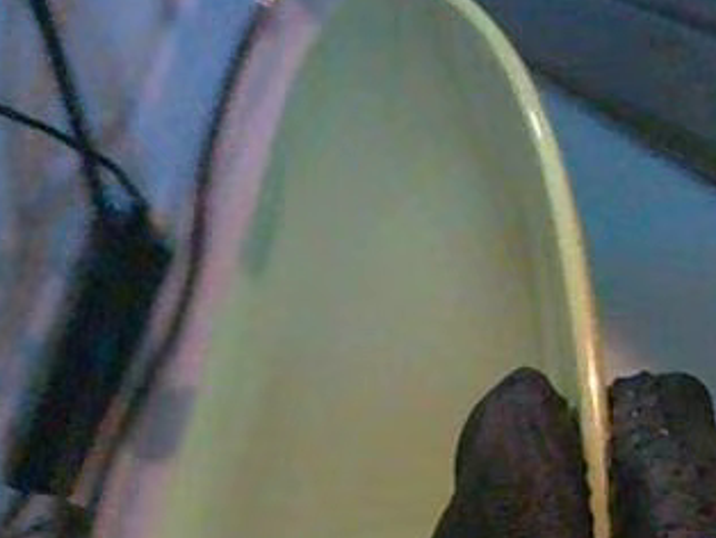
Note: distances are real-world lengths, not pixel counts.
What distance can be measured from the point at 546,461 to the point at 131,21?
1.290 feet

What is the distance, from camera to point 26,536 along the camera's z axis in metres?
0.476

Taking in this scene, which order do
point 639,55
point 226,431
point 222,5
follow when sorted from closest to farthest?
point 639,55, point 226,431, point 222,5

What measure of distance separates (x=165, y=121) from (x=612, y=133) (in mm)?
303

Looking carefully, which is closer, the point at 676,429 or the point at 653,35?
the point at 676,429

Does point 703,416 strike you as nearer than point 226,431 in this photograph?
Yes

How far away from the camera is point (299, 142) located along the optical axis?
0.721 feet

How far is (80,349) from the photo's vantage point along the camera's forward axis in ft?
1.405

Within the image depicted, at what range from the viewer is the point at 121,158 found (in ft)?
1.467

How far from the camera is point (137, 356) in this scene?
1.391 feet

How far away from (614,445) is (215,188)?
34.7cm

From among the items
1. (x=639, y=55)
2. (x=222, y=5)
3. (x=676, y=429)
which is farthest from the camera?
(x=222, y=5)

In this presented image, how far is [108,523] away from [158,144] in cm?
17.0

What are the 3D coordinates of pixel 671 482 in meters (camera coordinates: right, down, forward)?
(0.024, 0.017, 0.069)

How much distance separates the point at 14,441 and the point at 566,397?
15.63 inches

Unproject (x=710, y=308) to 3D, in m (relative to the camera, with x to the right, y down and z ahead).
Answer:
(0.054, 0.006, 0.138)

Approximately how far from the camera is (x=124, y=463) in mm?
391

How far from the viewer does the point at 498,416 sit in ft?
0.272

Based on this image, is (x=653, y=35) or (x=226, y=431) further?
(x=226, y=431)

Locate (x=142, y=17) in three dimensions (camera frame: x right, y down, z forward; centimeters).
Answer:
(-9.2, -10.8, 43.2)

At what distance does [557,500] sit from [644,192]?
0.101 metres

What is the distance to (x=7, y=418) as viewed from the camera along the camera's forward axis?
49.0 cm

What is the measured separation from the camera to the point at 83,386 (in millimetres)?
427
